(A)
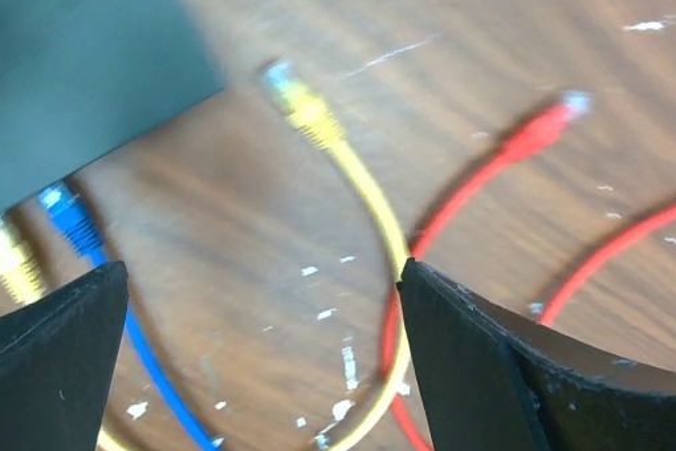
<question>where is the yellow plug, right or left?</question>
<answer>left</answer>
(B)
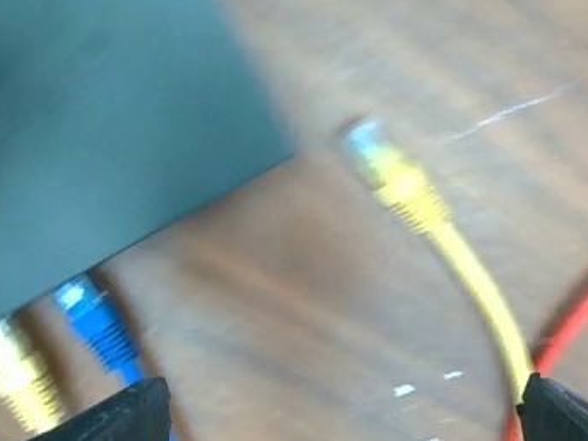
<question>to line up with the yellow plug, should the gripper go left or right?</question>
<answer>left</answer>
